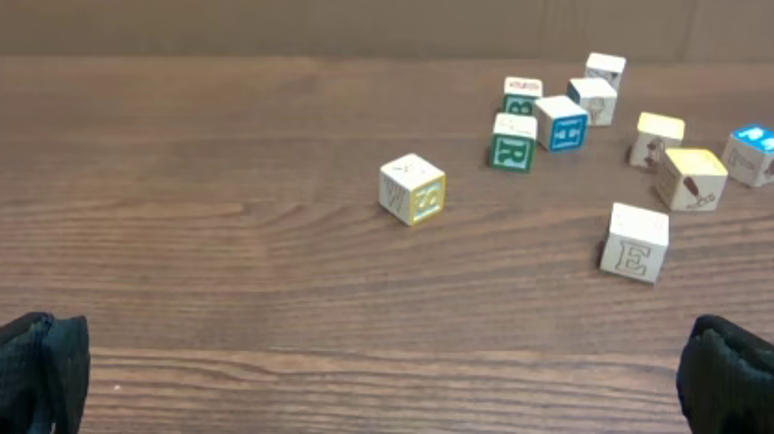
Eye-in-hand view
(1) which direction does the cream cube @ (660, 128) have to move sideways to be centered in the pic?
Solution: left
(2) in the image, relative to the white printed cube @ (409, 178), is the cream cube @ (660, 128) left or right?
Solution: right
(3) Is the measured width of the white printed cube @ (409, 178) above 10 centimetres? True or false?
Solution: false
